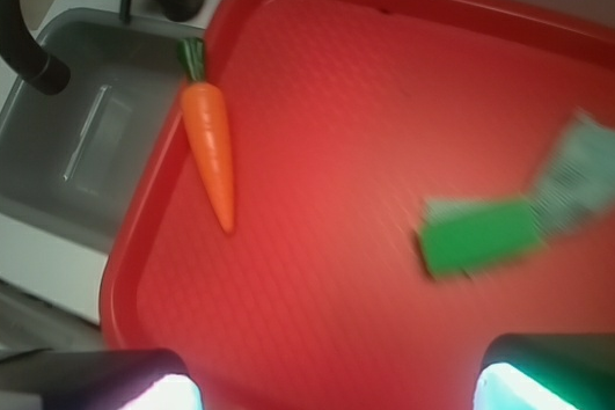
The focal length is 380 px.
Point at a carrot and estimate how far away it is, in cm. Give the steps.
Location: (203, 103)
Edge pixels: (189, 139), (229, 132)
Span in the image = sqrt((229 - 189)^2 + (139 - 132)^2) = 41 px
Real span: about 2.8 cm
Distance from the camera = focal length * real span / span in the image = 380 * 2.8 / 41 = 26.0 cm
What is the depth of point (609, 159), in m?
0.237
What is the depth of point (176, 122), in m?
0.264
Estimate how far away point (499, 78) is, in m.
0.260
